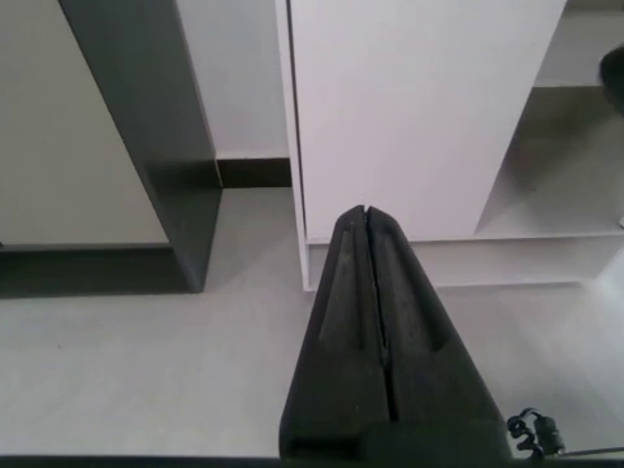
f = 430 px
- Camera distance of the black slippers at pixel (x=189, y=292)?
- I can't find the black slippers in this picture.
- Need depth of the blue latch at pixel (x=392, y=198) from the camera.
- This photo doesn't show any blue latch.
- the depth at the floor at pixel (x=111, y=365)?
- Looks like 71.6 cm.
